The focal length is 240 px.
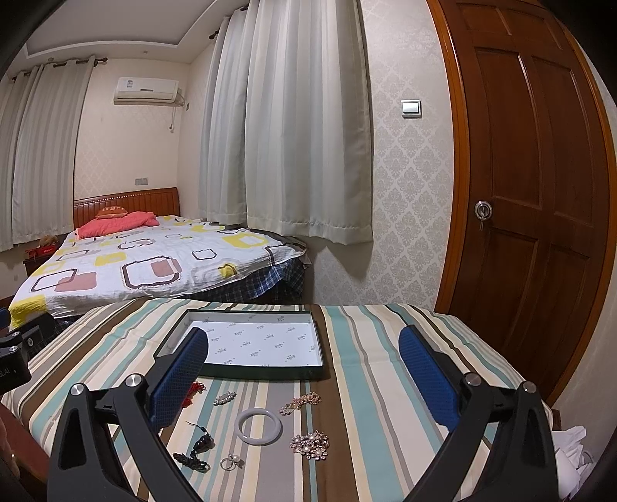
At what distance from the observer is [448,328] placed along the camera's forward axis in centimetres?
54.9

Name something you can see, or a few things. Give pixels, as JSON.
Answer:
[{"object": "white bangle", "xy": [258, 426]}, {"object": "brown wooden door", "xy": [540, 193]}]

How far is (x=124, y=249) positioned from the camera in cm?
104.7

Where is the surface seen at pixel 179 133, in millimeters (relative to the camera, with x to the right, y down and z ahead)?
(-1576, -1685, 2406)

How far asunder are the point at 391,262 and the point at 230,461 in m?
0.935

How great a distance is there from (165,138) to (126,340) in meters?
2.868

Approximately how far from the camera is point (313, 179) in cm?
109.8

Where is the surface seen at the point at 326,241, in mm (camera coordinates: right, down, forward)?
(127, -115, 1186)

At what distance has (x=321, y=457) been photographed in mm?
239

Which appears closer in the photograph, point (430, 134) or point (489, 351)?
point (489, 351)

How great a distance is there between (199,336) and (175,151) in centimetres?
319.0

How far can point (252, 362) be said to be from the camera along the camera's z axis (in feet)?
1.438

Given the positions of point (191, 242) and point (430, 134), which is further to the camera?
point (191, 242)

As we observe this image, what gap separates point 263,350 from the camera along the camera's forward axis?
480 mm

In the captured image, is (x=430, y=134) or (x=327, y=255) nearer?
(x=430, y=134)

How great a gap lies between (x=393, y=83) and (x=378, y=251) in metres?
0.780

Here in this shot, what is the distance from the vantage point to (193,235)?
4.664 feet

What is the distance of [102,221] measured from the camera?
65.28 inches
